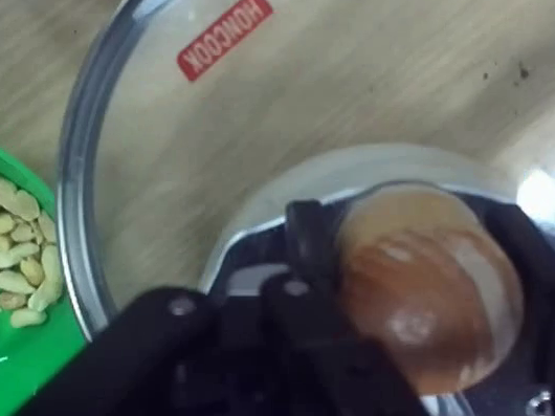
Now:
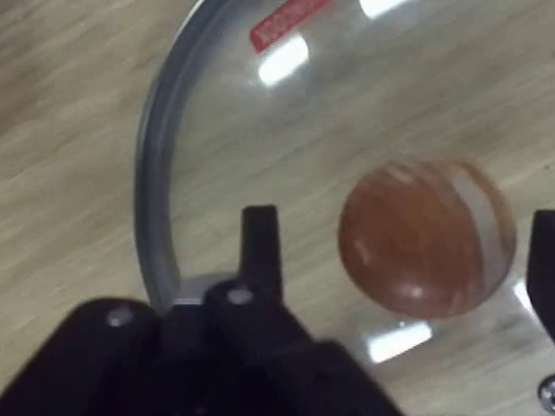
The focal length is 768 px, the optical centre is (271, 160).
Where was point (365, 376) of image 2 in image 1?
on the gripper
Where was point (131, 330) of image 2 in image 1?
on the gripper
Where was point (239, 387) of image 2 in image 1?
on the gripper
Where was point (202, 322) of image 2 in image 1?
on the gripper
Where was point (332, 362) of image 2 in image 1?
on the gripper
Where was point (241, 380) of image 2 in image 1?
on the gripper
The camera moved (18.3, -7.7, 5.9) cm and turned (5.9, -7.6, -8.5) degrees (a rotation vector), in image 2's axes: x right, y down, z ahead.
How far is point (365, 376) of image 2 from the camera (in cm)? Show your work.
Same point in image 1: it moves with the camera, so can't triangulate
Depth ~ 9.6 cm
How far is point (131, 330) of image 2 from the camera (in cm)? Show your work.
Same point in image 1: it moves with the camera, so can't triangulate
Depth ~ 11.2 cm
